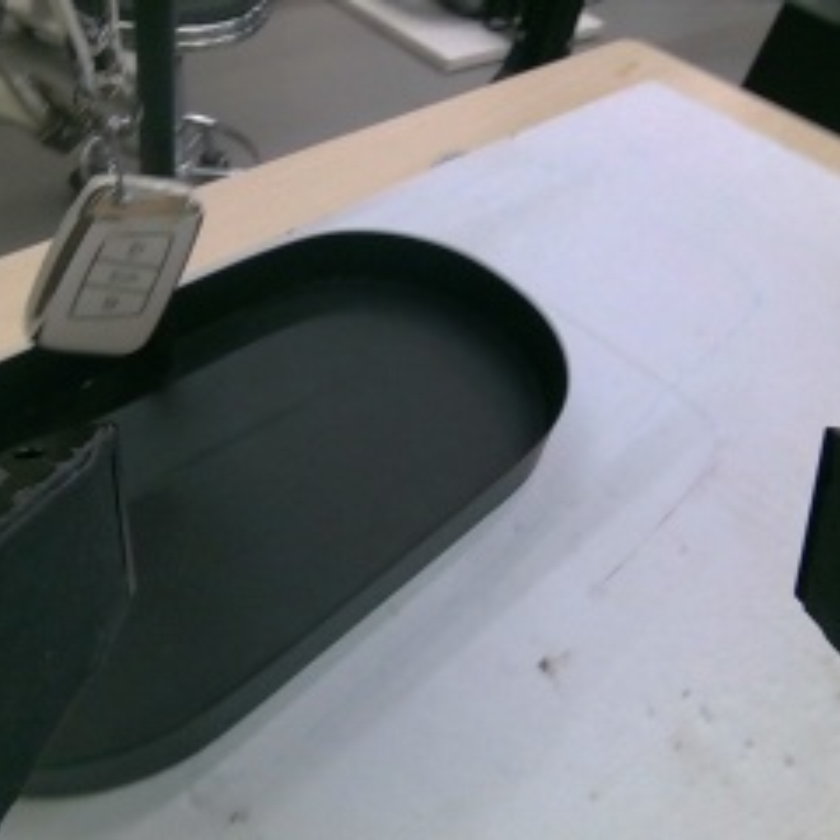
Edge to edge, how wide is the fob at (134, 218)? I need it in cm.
About 3.8 centimeters, judging by the image.

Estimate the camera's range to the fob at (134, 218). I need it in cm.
About 22.2 centimeters.

